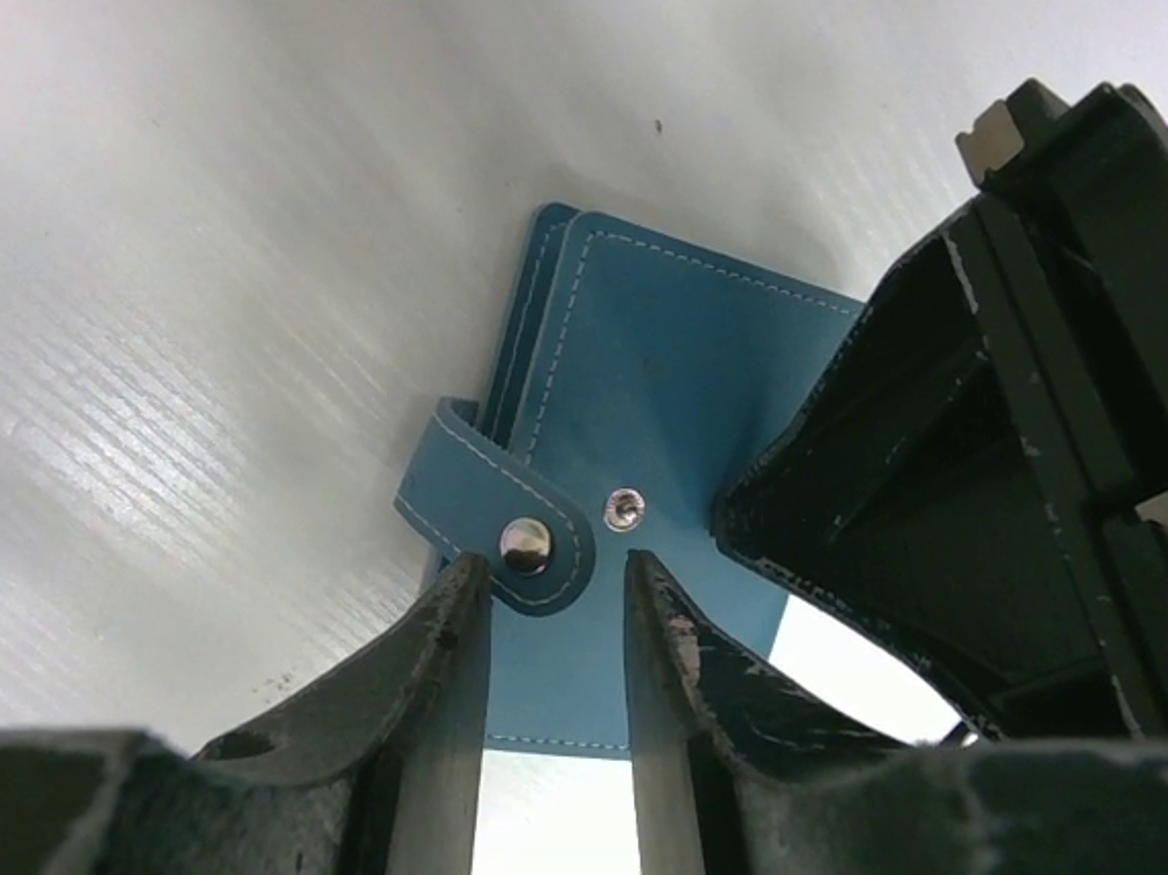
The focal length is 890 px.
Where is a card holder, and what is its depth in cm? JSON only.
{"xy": [669, 344], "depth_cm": 16.7}
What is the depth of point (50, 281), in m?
0.148
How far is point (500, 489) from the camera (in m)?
0.146
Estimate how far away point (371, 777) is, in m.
0.062
